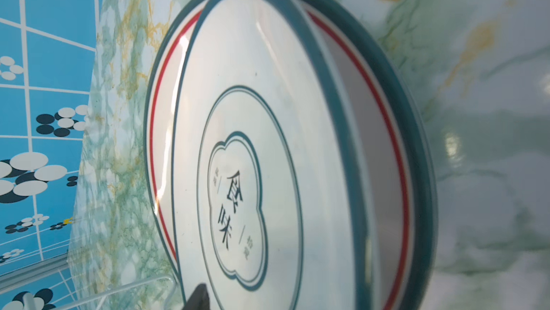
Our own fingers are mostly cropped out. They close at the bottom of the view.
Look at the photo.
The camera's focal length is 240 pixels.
Along the gripper's pointing direction, how far is the fingertip plane from the plate near [289, 248]? Use m.

0.011

If the gripper were to line up with the plate near [289, 248], would it shift left or right?

right

how much up/down does the arm need to go, in the end effector's frame, to face the plate near [289, 248] straight on
Use m. Count up as positive.

0.013

